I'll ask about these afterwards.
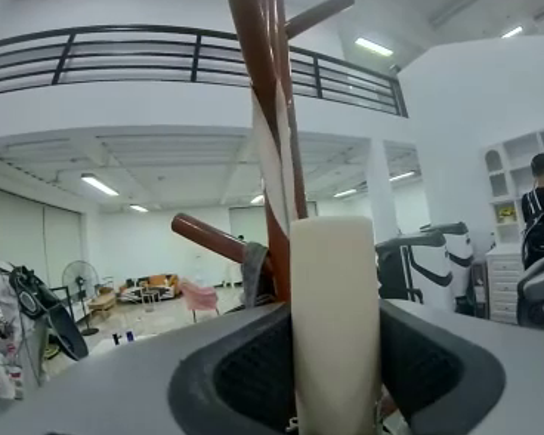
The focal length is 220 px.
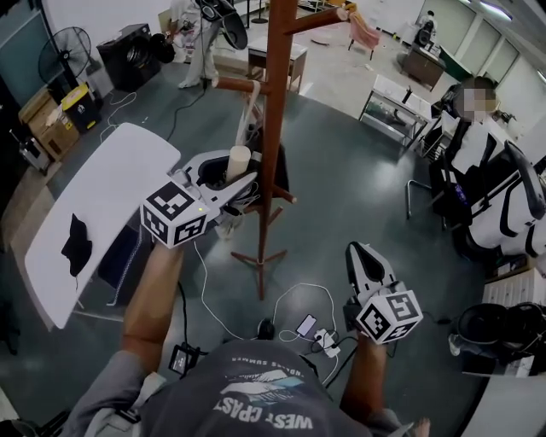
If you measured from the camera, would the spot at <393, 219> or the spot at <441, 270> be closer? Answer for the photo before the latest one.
spot at <441, 270>

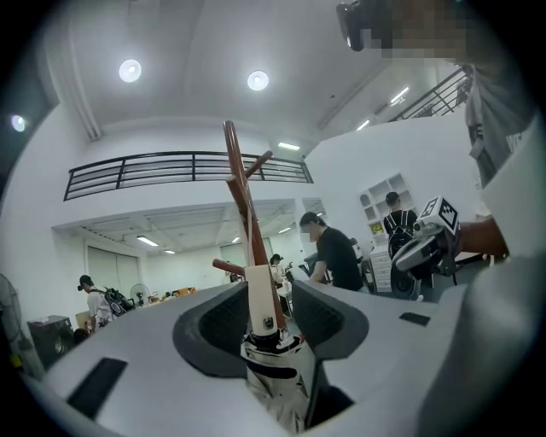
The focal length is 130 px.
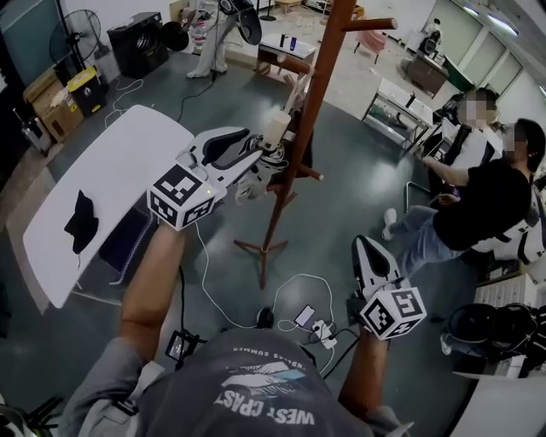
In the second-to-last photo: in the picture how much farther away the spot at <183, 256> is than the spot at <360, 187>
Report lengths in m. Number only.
3.53

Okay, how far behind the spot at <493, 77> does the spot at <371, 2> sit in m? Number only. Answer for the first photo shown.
1.42

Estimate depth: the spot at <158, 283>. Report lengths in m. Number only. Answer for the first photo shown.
6.76

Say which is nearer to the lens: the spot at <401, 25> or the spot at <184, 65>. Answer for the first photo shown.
spot at <184, 65>

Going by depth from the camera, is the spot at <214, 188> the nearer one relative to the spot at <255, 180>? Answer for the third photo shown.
Yes

